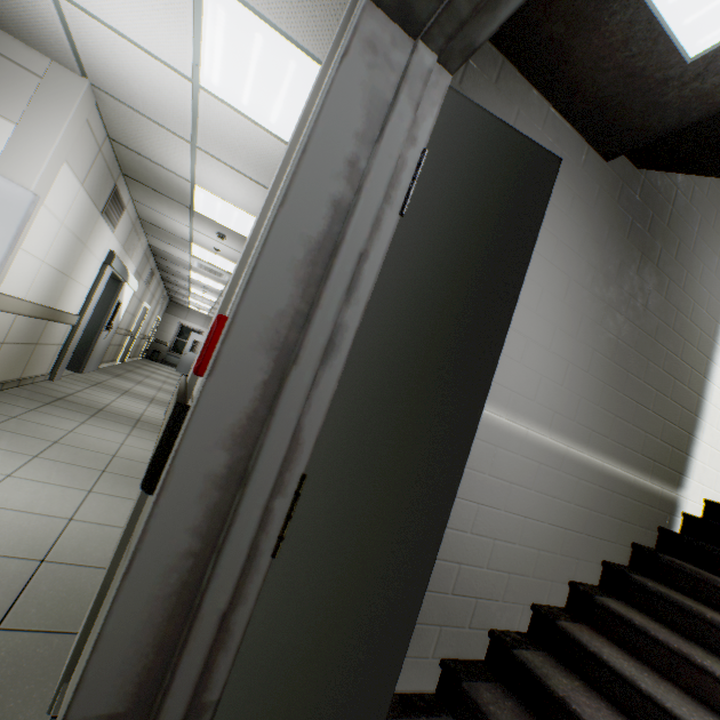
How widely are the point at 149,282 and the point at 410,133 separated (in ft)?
40.8

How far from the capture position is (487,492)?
207 centimetres

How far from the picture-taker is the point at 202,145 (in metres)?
3.84

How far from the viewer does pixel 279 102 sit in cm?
286

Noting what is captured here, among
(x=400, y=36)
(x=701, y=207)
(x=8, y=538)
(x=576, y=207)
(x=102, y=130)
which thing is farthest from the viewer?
(x=102, y=130)

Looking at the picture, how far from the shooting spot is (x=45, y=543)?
2.00 m

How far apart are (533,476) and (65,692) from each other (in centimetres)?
229

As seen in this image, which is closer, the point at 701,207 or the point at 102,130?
the point at 701,207

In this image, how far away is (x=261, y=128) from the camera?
325cm

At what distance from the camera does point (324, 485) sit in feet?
2.58

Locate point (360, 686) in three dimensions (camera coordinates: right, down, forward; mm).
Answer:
(1, 709, 793)

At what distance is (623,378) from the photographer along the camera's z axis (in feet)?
8.47

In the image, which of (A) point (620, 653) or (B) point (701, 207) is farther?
(B) point (701, 207)

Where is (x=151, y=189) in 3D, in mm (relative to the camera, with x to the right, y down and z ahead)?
(-3127, -2559, 5489)

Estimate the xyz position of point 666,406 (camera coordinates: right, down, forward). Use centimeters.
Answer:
(238, 36, 283)

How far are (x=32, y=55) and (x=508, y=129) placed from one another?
4.63 m

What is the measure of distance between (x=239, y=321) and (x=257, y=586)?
1.72 ft

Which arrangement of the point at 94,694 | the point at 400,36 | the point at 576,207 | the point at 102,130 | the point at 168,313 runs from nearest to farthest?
the point at 94,694 < the point at 400,36 < the point at 576,207 < the point at 102,130 < the point at 168,313

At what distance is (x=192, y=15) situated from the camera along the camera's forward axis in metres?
2.39

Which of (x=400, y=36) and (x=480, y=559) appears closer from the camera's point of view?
(x=400, y=36)

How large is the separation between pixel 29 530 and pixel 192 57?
334cm

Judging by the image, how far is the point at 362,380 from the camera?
817mm

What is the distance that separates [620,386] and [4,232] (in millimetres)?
4998
